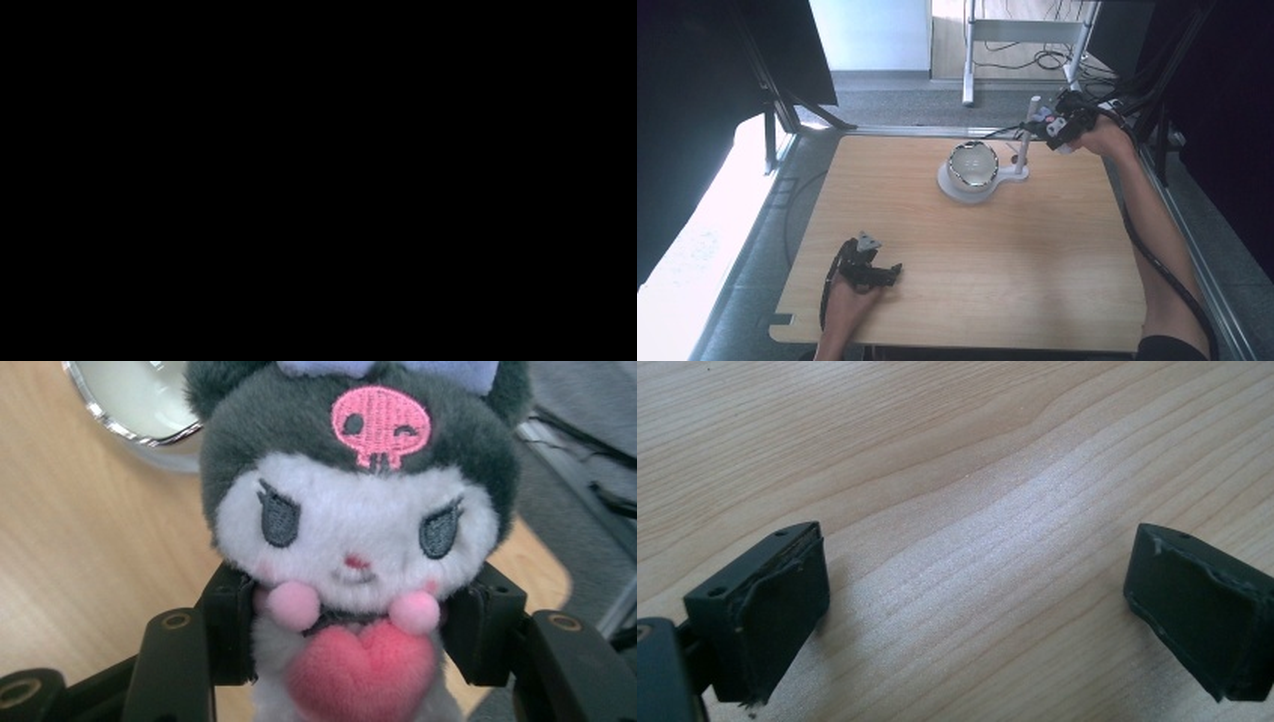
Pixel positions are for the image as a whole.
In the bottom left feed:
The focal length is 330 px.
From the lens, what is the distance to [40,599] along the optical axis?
27.1 cm

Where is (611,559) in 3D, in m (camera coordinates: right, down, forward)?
(0.884, 0.053, 0.979)

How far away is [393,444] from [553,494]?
1.160 metres

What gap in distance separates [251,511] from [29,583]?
1.002 ft

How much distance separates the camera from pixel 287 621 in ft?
0.235

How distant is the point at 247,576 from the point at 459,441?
55mm

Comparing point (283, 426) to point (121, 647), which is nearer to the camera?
point (283, 426)

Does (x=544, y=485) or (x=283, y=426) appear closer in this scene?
(x=283, y=426)

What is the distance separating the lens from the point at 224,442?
68 millimetres

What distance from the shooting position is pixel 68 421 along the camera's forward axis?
29.0cm

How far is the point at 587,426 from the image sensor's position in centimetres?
101.0

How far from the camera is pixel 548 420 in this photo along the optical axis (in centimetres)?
99.7

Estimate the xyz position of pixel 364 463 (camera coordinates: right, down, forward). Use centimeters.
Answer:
(0.9, -1.5, 6.5)

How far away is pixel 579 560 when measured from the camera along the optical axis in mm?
966

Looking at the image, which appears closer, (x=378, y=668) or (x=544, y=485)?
(x=378, y=668)

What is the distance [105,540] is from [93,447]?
8.5 centimetres

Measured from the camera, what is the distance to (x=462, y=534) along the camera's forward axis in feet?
0.233
